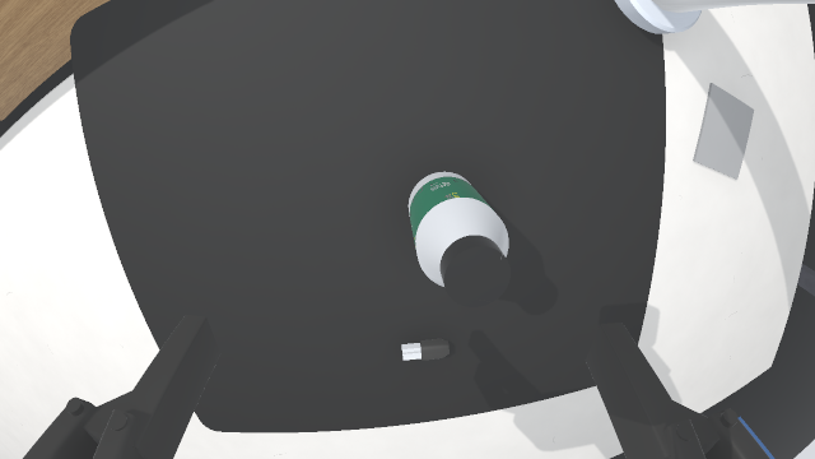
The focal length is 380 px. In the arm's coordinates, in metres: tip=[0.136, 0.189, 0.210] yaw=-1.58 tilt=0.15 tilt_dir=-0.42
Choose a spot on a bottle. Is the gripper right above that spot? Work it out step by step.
Bottle: pixel (459, 240)
Going straight down, the gripper lands at: (391, 186)
Offset right in the image ~ 0.028 m
Offset up in the image ~ 0.000 m
Image right, in the arm's axes = (cos(yaw), sin(yaw)) = (cos(-1.58), sin(-1.58)) = (-0.009, -1.000)
Image up, in the arm's axes = (-sin(yaw), cos(yaw)) = (1.000, -0.009)
Move = offset right * image right + offset up * image up = 0.028 * (-0.009, -1.000) + 0.000 * (1.000, -0.009) = (0.000, -0.028) m
Target = tip + move = (0.136, 0.189) + (0.000, -0.028) = (0.136, 0.161) m
Length of the move = sqrt(0.000**2 + (-0.028)**2) = 0.028 m
Lined up (within 0.02 m)? 0.028 >= 0.02, so no
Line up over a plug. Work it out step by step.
Plug: pixel (425, 349)
Going straight down, the gripper lands at: (391, 186)
Offset right in the image ~ 0.026 m
Offset up in the image ~ -0.127 m
Image right, in the arm's axes = (cos(yaw), sin(yaw)) = (cos(-1.58), sin(-1.58)) = (-0.009, -1.000)
Image up, in the arm's axes = (-sin(yaw), cos(yaw)) = (1.000, -0.009)
Move = offset right * image right + offset up * image up = 0.026 * (-0.009, -1.000) + (-0.127) * (1.000, -0.009) = (-0.127, -0.025) m
Target = tip + move = (0.136, 0.189) + (-0.127, -0.025) = (0.009, 0.164) m
Length of the move = sqrt((-0.127)**2 + (-0.025)**2) = 0.129 m
Already lined up (within 0.02 m)? 0.129 >= 0.02, so no
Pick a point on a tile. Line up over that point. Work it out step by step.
Tile: pixel (723, 133)
Going straight down, the gripper lands at: (391, 186)
Offset right in the image ~ 0.290 m
Offset up in the image ~ 0.060 m
Image right, in the arm's axes = (cos(yaw), sin(yaw)) = (cos(-1.58), sin(-1.58)) = (-0.009, -1.000)
Image up, in the arm's axes = (-sin(yaw), cos(yaw)) = (1.000, -0.009)
Move = offset right * image right + offset up * image up = 0.290 * (-0.009, -1.000) + 0.060 * (1.000, -0.009) = (0.057, -0.291) m
Target = tip + move = (0.136, 0.189) + (0.057, -0.291) = (0.193, -0.102) m
Length of the move = sqrt(0.057**2 + (-0.291)**2) = 0.297 m
Already lined up (within 0.02 m)? 0.297 >= 0.02, so no
